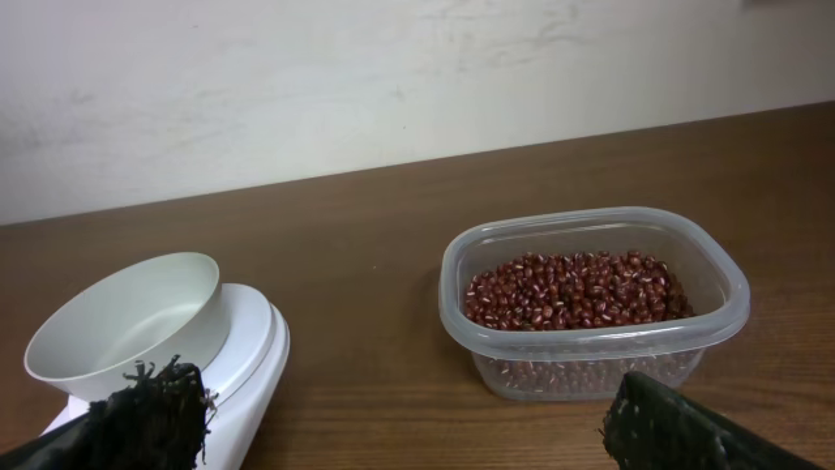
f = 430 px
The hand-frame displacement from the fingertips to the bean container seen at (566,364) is 79 mm right, 82 mm down and 101 mm forward.
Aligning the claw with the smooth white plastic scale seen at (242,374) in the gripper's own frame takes 114 mm left and 127 mm down.
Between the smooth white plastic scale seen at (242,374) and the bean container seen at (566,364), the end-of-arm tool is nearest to the bean container.
